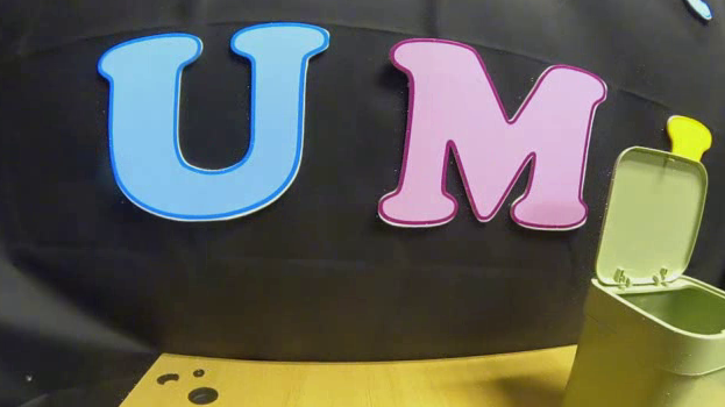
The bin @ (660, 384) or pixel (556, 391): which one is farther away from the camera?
Pixel (556, 391) is farther.
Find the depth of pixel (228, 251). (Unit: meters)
The depth is 0.518 m.
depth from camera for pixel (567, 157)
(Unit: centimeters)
52.1 cm or so.
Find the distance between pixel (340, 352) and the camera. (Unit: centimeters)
Its depth is about 59.9 cm.
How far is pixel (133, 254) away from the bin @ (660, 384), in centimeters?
70.6 cm
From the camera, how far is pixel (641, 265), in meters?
0.389 m.
